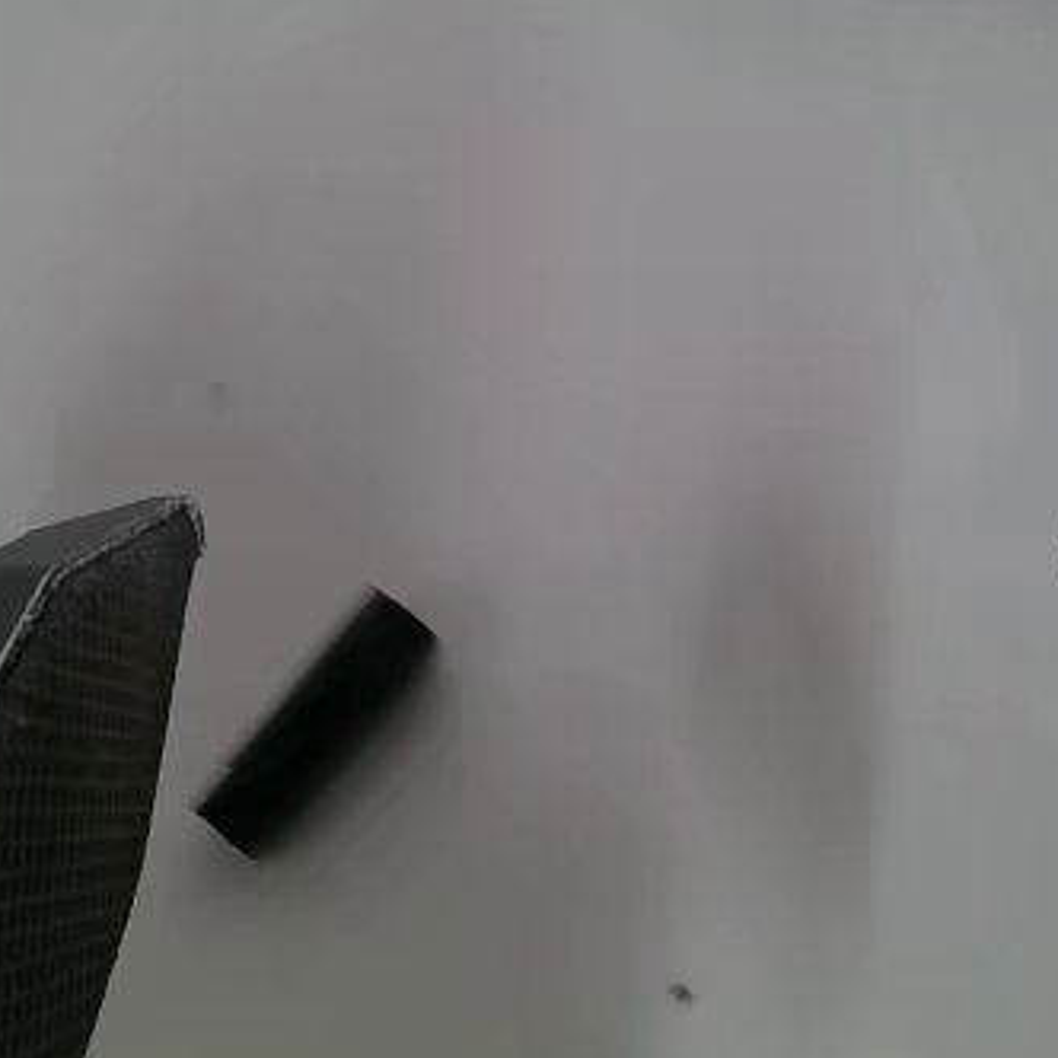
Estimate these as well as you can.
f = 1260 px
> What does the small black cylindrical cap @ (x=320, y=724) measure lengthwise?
3.3 centimeters.
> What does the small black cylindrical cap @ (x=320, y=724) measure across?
1.1 centimeters.
